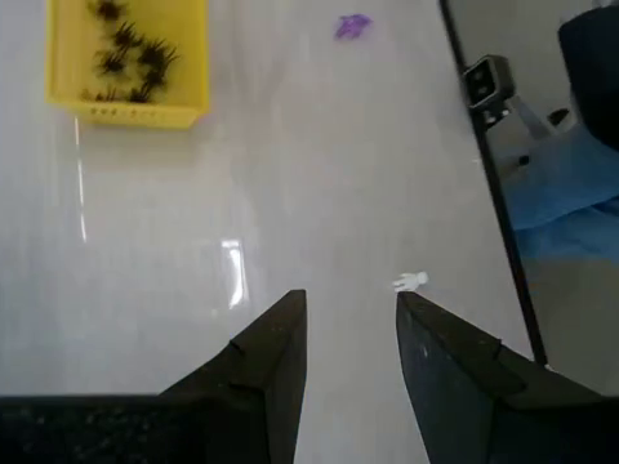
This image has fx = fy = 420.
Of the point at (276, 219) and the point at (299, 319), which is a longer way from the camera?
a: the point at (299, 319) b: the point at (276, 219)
b
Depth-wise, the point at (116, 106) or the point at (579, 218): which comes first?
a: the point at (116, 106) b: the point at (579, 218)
a
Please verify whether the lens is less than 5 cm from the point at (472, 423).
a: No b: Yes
a
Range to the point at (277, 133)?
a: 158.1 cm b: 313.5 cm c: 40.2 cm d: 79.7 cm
c
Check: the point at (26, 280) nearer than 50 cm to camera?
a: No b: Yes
b
